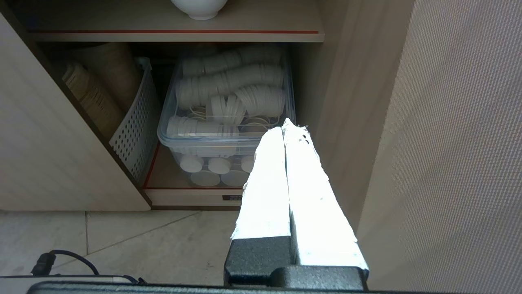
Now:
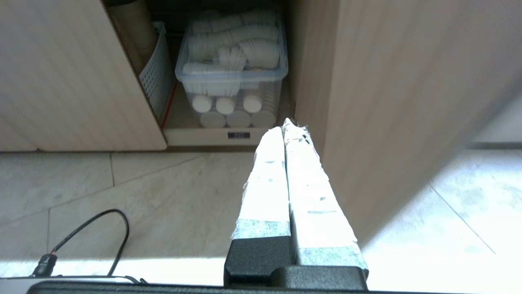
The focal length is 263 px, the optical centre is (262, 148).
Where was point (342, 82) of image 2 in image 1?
[385, 222]
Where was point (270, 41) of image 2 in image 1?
[274, 86]
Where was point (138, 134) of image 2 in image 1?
[115, 197]
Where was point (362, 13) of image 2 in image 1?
[441, 166]
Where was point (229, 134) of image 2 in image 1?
[224, 197]
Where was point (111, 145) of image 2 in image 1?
[85, 206]
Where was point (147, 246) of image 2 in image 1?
out of view
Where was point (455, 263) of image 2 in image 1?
out of view
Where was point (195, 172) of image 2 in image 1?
[183, 237]
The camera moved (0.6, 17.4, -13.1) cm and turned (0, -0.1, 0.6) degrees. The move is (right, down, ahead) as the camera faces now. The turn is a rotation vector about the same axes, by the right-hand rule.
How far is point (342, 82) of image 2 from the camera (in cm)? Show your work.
Match in image 1: (385, 222)
Lens distortion: small
Corrected for the turn = (385, 222) rotated by (0, 0.1, -0.6) degrees = (386, 221)
Disparity in y = 221 - 82 = 139 px
Pixels from centre = 221 - 148 = 73 px
Depth = (focal length * move down - pixels from centre * move ahead) / disparity = (263 * 17.4 - 73 * (-13.1)) / 139 = (4576.2 - (-956.3)) / 139 = 5532.5 / 139 = 39.8 cm
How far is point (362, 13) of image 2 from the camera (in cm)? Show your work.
Match in image 1: (441, 166)
Lens distortion: small
Corrected for the turn = (441, 166) rotated by (0, 0.1, -0.6) degrees = (442, 164)
Disparity in y = 164 - 13 = 151 px
Pixels from centre = 164 - 148 = 16 px
Depth = (focal length * move down - pixels from centre * move ahead) / disparity = (263 * 17.4 - 16 * (-13.1)) / 151 = (4576.2 - (-209.6)) / 151 = 4785.8 / 151 = 31.7 cm
